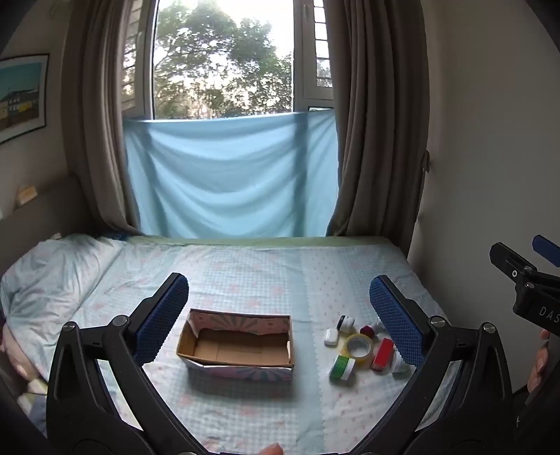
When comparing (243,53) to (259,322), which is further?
(243,53)

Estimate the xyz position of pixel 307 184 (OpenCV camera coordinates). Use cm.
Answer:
(15.1, -16.6, 119.8)

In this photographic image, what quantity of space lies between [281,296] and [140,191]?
112.1 centimetres

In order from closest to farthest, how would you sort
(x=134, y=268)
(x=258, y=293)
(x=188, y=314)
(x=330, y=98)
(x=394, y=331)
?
(x=394, y=331)
(x=188, y=314)
(x=258, y=293)
(x=134, y=268)
(x=330, y=98)

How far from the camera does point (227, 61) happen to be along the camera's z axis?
93.0 centimetres

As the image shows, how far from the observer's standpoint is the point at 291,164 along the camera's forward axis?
114.8 centimetres

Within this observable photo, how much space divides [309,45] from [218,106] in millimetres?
594

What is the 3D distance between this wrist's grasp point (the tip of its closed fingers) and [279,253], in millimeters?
861

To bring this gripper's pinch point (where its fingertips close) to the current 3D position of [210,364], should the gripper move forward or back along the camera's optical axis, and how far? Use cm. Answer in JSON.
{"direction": "forward", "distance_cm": 29.8}

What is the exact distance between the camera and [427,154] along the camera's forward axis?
2.787ft

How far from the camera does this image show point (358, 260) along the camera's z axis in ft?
2.995

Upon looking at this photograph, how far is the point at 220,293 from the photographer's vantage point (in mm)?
765

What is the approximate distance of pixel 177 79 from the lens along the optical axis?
951 millimetres

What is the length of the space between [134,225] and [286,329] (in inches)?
46.10

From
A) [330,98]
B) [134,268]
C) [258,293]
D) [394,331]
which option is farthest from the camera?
[330,98]

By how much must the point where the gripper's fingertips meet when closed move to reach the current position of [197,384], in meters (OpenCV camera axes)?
(-0.231, 0.444, 0.301)

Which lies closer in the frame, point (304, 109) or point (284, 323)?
point (284, 323)

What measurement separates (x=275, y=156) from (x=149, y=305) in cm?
110.7

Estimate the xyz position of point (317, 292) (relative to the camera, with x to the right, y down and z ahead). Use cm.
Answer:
(14.0, 29.7, 77.0)

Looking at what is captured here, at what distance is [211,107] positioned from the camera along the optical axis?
1040mm

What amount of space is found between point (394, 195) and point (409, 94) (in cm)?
53.2

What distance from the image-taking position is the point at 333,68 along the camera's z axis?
2.636 ft

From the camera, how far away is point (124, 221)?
1.026 m

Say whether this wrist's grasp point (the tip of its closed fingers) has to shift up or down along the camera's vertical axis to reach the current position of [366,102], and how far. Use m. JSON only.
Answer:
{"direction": "up", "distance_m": 0.520}

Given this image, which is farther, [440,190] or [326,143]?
[326,143]

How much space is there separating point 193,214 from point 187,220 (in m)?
0.067

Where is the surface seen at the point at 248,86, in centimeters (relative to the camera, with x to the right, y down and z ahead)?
(-16.8, -67.9, 100.0)
